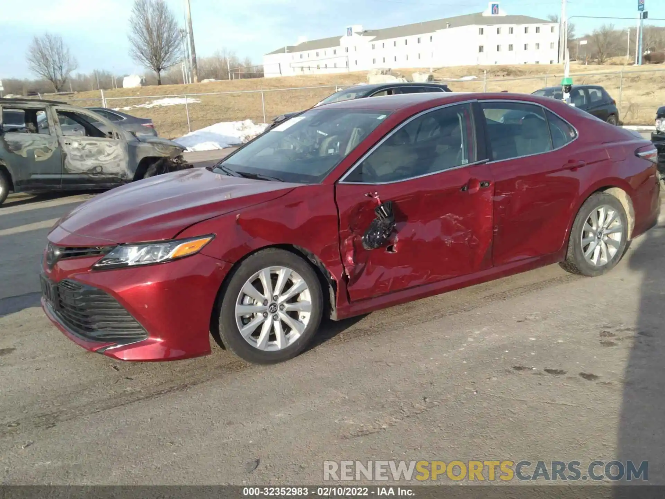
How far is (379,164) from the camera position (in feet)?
13.6

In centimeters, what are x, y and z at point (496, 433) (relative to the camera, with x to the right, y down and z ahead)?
(84, 94, 301)

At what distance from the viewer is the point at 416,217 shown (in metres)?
4.16

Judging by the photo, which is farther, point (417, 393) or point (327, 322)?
point (327, 322)

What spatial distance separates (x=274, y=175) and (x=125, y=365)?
165 cm

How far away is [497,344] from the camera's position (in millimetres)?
4059

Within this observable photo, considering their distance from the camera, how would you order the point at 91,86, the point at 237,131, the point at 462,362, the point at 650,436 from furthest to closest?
1. the point at 91,86
2. the point at 237,131
3. the point at 462,362
4. the point at 650,436

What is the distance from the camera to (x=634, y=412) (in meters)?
3.17

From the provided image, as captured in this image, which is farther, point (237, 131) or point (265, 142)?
point (237, 131)

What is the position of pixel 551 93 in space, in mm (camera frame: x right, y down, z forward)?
(6962, -4967, 18719)

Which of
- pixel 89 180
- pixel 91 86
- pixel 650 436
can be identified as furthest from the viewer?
pixel 91 86

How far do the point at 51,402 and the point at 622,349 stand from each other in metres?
3.62

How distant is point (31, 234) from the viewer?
784cm

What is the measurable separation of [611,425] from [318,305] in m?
1.84

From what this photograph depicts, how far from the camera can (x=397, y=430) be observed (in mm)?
3062

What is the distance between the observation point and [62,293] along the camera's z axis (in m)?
3.63

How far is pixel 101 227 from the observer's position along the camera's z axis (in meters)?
3.62

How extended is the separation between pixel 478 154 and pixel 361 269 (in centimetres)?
138

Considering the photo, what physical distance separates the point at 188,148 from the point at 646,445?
63.5 feet

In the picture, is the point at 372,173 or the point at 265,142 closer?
the point at 372,173

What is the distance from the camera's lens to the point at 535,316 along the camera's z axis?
4535 millimetres

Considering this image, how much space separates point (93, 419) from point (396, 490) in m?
1.71

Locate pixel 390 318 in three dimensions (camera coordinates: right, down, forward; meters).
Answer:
(0.45, 0.54, 4.59)
